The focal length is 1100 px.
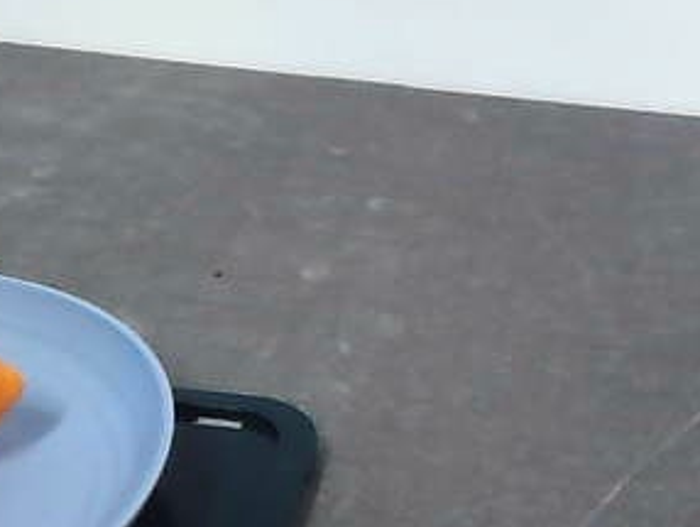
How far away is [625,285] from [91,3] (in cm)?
43.0

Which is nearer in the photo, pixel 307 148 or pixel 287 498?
pixel 287 498

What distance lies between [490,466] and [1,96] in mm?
428

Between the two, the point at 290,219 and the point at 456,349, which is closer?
the point at 456,349

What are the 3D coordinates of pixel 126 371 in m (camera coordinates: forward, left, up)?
(0.357, 0.072, -0.035)

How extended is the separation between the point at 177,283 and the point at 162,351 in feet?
0.183

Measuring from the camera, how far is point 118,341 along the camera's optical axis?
363 millimetres

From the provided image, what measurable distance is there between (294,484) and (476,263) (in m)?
0.191

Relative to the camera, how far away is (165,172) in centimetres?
58.0

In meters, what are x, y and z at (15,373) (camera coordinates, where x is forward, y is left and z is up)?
(0.341, 0.101, -0.034)

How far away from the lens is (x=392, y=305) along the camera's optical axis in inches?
18.19

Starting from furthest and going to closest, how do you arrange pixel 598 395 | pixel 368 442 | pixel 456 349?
pixel 456 349
pixel 598 395
pixel 368 442

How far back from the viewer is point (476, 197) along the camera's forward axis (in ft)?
1.878

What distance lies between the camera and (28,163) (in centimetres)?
58.0

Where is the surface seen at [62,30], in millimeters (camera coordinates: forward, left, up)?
(760, 190, 154)

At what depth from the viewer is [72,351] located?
14.77 inches

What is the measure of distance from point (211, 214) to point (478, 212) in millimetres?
133

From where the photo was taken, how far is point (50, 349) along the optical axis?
379mm

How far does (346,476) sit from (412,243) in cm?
18.3

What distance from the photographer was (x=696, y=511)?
13.66 inches

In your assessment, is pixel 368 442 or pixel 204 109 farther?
pixel 204 109

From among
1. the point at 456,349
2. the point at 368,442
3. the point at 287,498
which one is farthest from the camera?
the point at 456,349

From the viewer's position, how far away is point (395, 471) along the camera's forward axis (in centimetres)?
36.0
